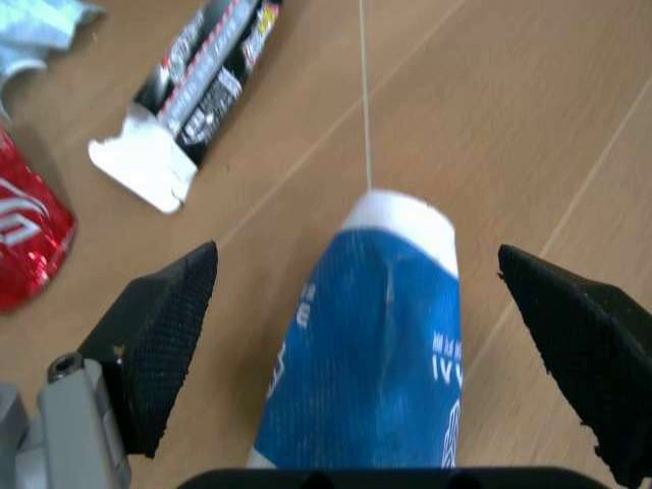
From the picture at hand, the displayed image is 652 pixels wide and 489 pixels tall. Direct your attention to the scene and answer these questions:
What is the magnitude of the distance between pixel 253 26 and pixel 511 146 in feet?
0.663

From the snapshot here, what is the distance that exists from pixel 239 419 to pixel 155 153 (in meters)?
0.145

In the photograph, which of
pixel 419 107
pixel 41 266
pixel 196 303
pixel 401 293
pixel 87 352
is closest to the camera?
pixel 87 352

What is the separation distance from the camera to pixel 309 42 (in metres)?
0.286

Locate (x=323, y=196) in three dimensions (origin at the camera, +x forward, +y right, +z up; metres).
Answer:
(0.233, 0.000, 0.028)

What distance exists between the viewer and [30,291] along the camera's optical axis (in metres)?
0.205

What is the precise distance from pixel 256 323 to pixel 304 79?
15.6 centimetres

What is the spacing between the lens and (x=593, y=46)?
0.270 metres

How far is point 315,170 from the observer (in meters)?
0.240

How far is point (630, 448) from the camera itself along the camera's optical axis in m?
0.073

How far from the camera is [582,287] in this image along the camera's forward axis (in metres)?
0.087

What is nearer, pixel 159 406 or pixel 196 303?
pixel 159 406

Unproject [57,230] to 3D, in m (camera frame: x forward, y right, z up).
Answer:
(0.217, -0.175, 0.009)

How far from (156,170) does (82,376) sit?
18.6 centimetres

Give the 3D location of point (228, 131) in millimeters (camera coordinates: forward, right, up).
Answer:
(255, -72, 68)

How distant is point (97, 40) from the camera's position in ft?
0.990

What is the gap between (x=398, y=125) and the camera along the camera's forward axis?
25.0cm

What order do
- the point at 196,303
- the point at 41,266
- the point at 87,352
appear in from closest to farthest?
the point at 87,352 → the point at 196,303 → the point at 41,266

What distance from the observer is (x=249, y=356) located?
0.197 meters

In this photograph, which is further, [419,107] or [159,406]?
[419,107]

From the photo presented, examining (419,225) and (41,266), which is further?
(41,266)

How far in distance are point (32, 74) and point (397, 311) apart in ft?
1.133

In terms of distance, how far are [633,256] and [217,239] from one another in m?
0.267
